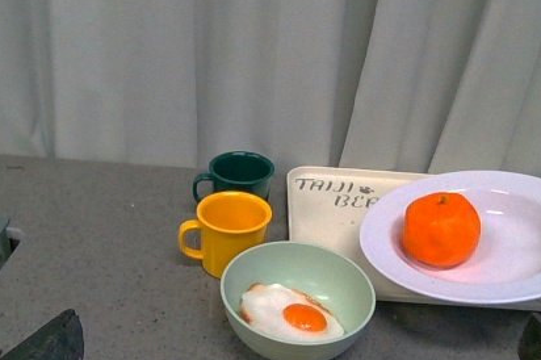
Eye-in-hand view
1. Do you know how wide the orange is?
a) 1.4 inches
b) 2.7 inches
b
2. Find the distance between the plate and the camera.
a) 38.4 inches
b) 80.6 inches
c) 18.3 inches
c
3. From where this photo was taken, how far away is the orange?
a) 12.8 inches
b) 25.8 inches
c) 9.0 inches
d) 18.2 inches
d
